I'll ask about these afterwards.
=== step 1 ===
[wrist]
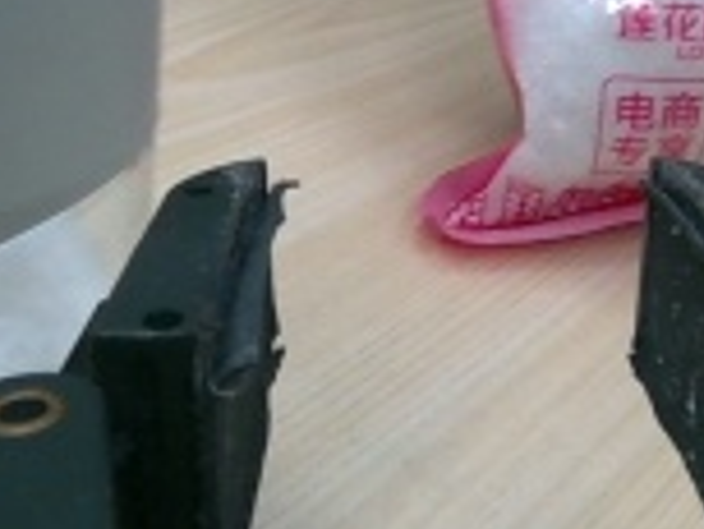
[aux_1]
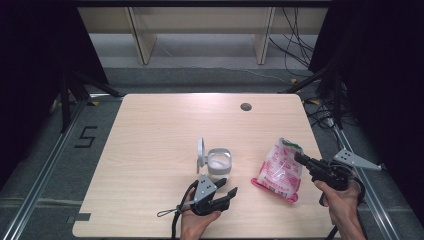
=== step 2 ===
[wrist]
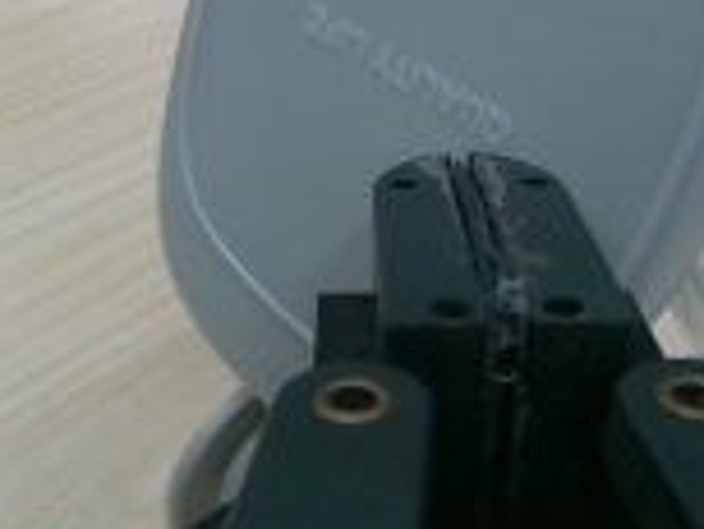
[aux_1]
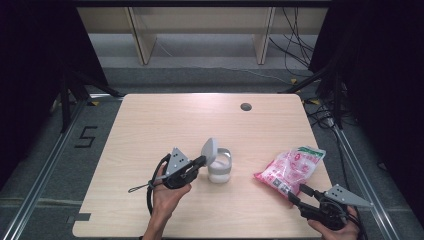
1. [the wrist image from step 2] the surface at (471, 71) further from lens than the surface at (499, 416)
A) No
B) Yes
B
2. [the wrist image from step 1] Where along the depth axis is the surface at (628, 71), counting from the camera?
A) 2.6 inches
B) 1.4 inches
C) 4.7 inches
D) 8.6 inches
D
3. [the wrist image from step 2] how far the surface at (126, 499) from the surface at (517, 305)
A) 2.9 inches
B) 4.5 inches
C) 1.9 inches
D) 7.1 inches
D
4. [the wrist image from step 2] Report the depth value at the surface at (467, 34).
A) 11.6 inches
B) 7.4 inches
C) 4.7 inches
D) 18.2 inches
C
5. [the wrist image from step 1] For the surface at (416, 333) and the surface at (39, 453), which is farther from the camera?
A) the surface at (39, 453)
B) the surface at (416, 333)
B
